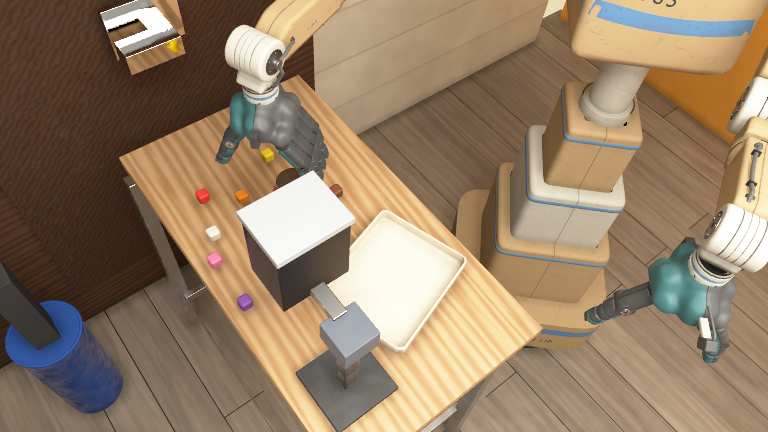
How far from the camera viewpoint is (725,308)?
35.31 inches

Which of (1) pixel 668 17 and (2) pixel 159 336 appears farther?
(2) pixel 159 336

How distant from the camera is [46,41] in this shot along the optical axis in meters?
1.27

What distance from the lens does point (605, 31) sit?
1.19m

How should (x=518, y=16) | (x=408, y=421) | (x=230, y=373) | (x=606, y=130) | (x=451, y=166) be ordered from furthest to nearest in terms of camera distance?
(x=518, y=16)
(x=451, y=166)
(x=230, y=373)
(x=606, y=130)
(x=408, y=421)

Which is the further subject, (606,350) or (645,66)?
(606,350)

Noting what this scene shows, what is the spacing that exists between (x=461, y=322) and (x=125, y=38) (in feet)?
3.10

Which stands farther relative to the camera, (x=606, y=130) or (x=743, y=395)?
(x=743, y=395)

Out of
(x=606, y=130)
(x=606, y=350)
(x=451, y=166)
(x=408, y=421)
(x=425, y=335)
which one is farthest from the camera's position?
(x=451, y=166)

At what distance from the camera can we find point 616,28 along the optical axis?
3.858 ft

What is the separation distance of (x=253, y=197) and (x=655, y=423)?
4.893ft

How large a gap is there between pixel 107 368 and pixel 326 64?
1202 millimetres

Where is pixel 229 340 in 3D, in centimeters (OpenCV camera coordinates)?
(-51.3, 41.3, 202.9)

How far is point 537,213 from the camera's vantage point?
1.66 meters

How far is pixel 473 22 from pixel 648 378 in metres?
1.53

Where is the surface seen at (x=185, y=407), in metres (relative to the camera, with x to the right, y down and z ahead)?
(-0.616, 0.594, 1.896)

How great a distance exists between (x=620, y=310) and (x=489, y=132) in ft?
5.72

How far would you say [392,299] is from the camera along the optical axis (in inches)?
49.74

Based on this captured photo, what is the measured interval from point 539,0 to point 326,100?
1176mm

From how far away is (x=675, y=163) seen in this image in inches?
103.14

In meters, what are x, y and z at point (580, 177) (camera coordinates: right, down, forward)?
(0.506, -0.099, 1.573)

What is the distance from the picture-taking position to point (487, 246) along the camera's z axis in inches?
75.93

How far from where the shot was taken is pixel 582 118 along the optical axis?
1466 mm
